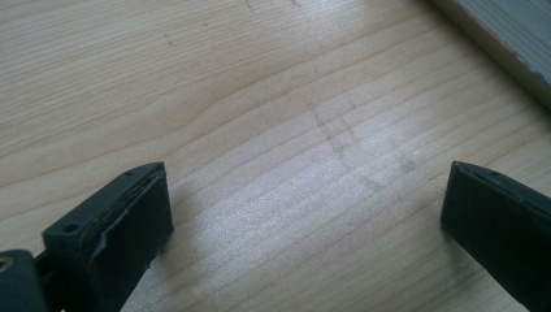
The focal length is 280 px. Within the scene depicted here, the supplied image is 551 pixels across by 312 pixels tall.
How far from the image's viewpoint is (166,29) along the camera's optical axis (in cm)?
13.4

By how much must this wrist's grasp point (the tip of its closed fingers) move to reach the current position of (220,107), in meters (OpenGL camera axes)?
(-0.033, 0.028, -0.003)

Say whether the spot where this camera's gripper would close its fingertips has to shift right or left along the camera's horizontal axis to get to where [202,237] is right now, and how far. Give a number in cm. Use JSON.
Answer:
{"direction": "left", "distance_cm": 3.5}

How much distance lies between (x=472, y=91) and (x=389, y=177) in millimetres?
56

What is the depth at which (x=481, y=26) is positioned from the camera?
11.3 cm

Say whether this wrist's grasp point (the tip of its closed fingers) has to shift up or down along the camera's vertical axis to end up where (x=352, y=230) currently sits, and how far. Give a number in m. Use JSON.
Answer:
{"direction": "down", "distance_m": 0.018}

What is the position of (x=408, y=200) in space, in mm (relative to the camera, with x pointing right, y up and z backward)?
(48, -16, -101)

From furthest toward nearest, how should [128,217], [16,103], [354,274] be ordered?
1. [16,103]
2. [354,274]
3. [128,217]

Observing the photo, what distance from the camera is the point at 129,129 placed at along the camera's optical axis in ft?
0.371

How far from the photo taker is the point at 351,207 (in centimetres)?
10.0

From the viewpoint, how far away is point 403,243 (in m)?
0.096

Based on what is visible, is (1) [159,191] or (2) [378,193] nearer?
(1) [159,191]

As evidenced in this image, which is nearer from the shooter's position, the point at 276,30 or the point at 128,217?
the point at 128,217

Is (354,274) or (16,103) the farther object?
(16,103)

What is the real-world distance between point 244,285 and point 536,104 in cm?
13.5

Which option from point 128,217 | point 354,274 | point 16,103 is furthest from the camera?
point 16,103

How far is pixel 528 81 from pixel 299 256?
11.2 centimetres

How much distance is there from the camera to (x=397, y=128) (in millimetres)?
112

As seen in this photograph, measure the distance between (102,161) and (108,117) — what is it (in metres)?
0.020

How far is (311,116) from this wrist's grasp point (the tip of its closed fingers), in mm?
24

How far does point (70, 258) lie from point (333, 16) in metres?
0.138

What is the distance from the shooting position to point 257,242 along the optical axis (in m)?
0.096

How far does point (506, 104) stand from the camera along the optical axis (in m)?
0.116

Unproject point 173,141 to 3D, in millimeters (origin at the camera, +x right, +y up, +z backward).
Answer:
(-40, 6, -111)

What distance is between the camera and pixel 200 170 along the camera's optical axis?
0.106m

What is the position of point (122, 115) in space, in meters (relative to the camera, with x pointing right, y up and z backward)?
(-0.063, 0.017, -0.115)

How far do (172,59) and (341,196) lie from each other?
95 millimetres
